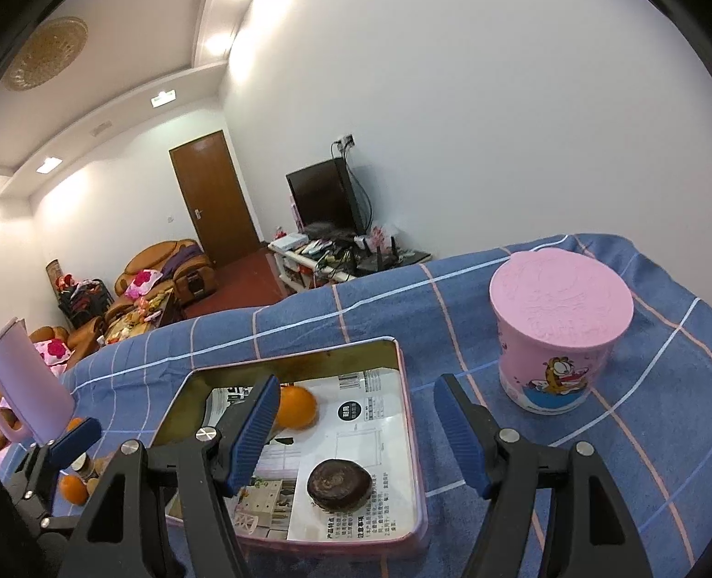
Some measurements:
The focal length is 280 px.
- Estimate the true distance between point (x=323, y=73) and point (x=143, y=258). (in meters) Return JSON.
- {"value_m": 3.24}
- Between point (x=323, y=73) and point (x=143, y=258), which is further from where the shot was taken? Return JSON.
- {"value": "point (x=143, y=258)"}
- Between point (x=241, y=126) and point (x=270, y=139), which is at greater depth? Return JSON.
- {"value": "point (x=241, y=126)"}
